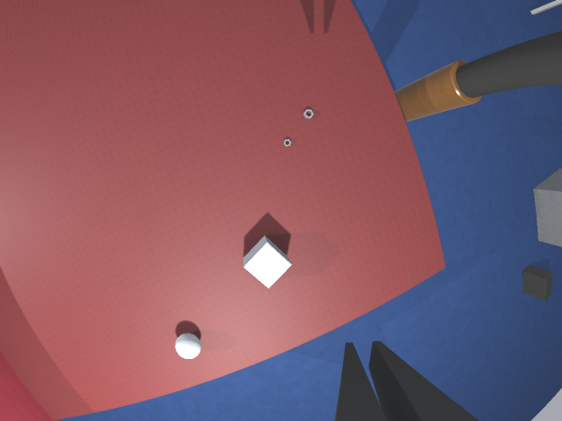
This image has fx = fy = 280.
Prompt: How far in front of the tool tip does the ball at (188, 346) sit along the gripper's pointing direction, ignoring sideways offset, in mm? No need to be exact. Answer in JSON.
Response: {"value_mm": 235}

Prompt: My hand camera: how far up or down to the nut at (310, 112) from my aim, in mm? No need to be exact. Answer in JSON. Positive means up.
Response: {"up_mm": 192}

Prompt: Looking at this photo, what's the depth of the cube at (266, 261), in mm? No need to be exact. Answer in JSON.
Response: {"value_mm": 378}

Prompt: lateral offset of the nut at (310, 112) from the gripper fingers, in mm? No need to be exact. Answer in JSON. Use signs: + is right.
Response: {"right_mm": -12}

